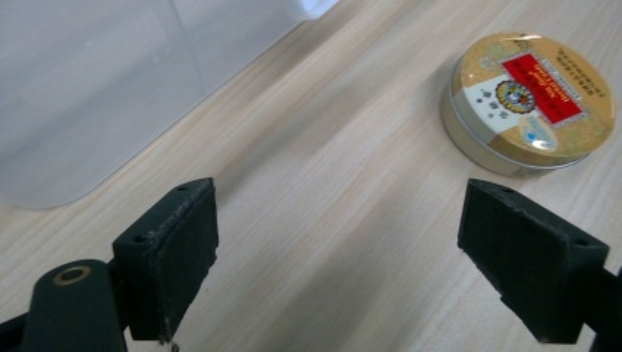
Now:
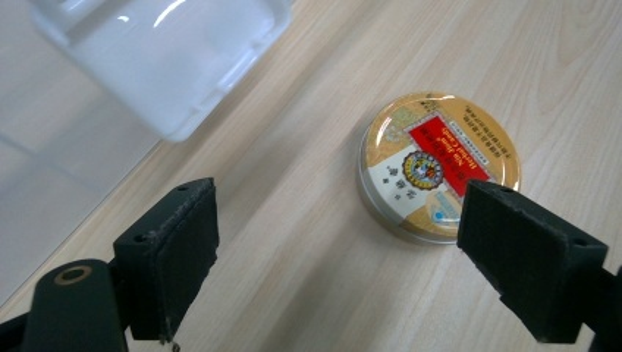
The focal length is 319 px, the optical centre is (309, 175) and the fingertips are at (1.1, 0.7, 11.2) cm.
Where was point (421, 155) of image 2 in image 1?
[513, 84]
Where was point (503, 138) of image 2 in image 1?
[597, 79]
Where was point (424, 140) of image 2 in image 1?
[517, 72]
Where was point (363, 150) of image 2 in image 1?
[455, 75]
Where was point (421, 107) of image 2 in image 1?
[514, 45]
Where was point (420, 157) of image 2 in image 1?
[512, 86]
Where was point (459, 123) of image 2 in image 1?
[552, 62]
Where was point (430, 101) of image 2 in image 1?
[523, 41]
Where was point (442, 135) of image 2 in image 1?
[534, 70]
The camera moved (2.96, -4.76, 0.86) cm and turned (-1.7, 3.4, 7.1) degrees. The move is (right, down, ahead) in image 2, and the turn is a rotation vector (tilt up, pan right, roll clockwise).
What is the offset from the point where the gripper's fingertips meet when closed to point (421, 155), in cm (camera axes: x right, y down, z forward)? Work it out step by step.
Same point in image 1: (513, 84)
Lens distortion: small
Without the rotation = (513, 84) rotated by (1.7, -3.4, -7.1) degrees = (476, 54)
Disparity in y = 54 − 155 = -101 px
Pixels from centre = 54 − 175 = -121 px
Depth = (focal length × move down − pixels from centre × move ahead) / disparity = (319 × (-4.76) − (-121) × 0.86) / (-101) = (-1518.44 − (-104.06)) / (-101) = -1414.38 / (-101) = 14.0 cm
Right of the camera = (x − centre x) × depth / focal length = (421 − 309) × 14.0 / 319 = 4.9 cm
Down from the camera = (y − centre y) × depth / focal length = (155 − 175) × 14.0 / 319 = -0.9 cm
Offset = (right, down, depth) − fingertips = (4.9, -0.9, 14.0) − (1.1, 0.7, 11.2) = (3.8, -1.6, 2.8) cm
Between the fingers? no
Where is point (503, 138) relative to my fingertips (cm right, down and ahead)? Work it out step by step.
Same point in image 1: (597, 79)
Lens distortion: small
Without the rotation = (597, 79) rotated by (1.7, -3.4, -7.1) degrees = (553, 41)
Disparity in y = 41 − 138 = -97 px
Pixels from centre = 41 − 175 = -134 px
Depth = (focal length × move down − pixels from centre × move ahead) / disparity = (319 × (-4.76) − (-134) × 0.86) / (-97) = (-1518.44 − (-115.24)) / (-97) = -1403.2 / (-97) = 14.5 cm
Right of the camera = (x − centre x) × depth / focal length = (503 − 309) × 14.5 / 319 = 8.8 cm
Down from the camera = (y − centre y) × depth / focal length = (138 − 175) × 14.5 / 319 = -1.7 cm
Offset = (right, down, depth) − fingertips = (8.8, -1.7, 14.5) − (1.1, 0.7, 11.2) = (7.7, -2.4, 3.3) cm
Between the fingers? no
